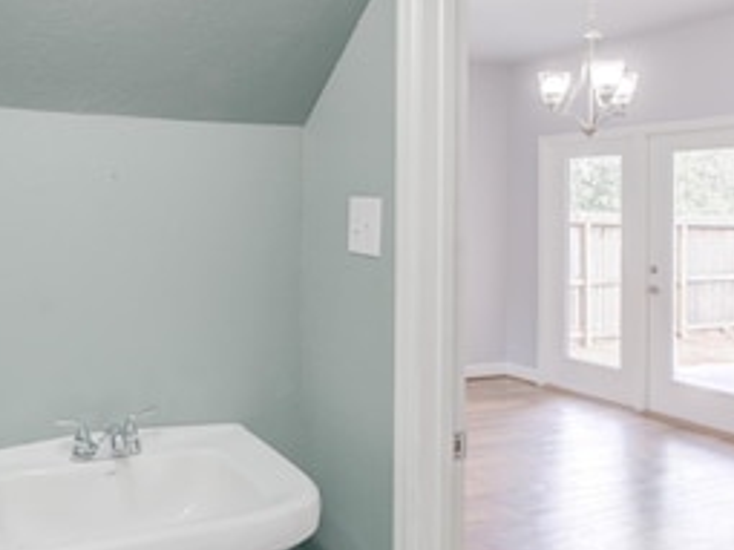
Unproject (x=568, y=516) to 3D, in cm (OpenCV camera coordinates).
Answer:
(89, 110, 376)

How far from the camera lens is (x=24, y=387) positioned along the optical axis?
165 cm

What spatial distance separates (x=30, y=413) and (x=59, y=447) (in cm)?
9

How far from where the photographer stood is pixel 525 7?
5.16 metres

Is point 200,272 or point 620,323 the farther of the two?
point 620,323

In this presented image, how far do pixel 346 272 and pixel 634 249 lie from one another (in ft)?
15.5

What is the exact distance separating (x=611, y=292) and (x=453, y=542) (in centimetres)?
514

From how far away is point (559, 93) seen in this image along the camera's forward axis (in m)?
4.78

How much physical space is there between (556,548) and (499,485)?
0.82 meters

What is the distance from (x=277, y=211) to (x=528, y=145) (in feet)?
17.2

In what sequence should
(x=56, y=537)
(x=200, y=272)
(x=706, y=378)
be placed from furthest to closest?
(x=706, y=378) → (x=200, y=272) → (x=56, y=537)

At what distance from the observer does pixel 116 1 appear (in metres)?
1.54

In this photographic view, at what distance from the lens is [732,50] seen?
5.28m

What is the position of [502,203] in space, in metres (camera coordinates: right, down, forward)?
(1.09, -0.57, 7.07)

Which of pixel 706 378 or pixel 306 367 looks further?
pixel 706 378

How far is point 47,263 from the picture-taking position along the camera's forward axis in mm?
1676

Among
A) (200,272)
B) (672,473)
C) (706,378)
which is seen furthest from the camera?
(706,378)

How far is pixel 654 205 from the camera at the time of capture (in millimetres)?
5909

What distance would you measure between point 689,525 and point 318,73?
2.87 meters

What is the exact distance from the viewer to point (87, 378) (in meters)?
1.72

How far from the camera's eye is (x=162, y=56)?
1.65 meters

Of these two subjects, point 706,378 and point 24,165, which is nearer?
point 24,165

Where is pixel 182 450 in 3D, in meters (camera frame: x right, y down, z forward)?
(-0.39, 0.37, 1.71)
